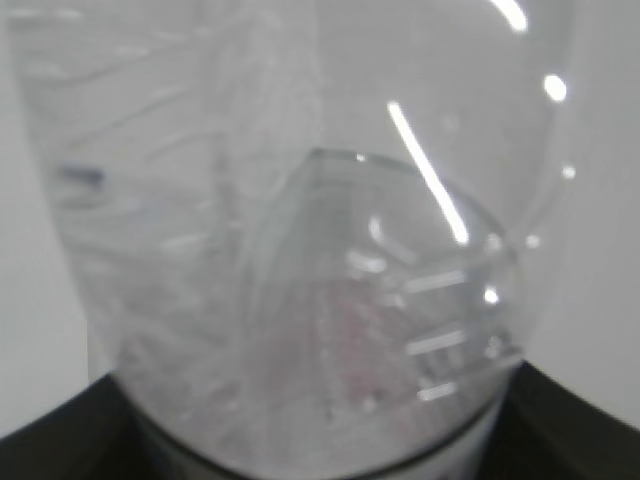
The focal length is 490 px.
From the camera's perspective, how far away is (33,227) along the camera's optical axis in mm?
369

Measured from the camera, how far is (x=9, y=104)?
1.114 ft

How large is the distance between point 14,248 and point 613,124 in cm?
42.1

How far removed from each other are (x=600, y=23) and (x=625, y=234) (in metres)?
0.153

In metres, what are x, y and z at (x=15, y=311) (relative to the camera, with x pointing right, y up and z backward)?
(-0.216, -0.063, -0.348)

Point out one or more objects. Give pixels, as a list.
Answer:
- bottle (299, 251)

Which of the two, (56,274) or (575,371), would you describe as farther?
(56,274)

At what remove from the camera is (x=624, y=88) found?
0.336m

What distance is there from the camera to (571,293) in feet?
0.990

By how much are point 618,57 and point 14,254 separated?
1.456ft

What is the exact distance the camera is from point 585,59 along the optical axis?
34.7 cm

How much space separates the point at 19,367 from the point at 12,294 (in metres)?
0.054

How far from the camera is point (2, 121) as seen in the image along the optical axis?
1.084 feet

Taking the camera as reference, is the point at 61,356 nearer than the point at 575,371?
No

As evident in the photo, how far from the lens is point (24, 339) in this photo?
0.358 metres

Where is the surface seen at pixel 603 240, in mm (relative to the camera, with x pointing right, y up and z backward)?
(177, -12, -311)

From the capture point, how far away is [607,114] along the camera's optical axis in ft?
1.087
